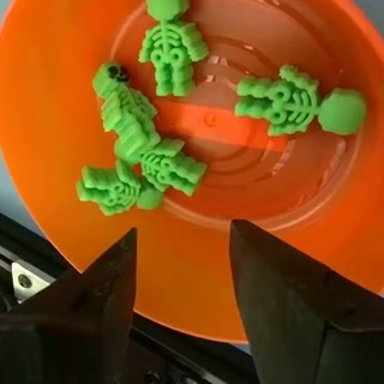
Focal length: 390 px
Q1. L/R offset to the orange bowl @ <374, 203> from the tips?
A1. 2.1 inches right

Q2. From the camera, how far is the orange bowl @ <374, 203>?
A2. 4.0 inches

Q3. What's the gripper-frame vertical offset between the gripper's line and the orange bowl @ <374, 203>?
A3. 0.5 inches up

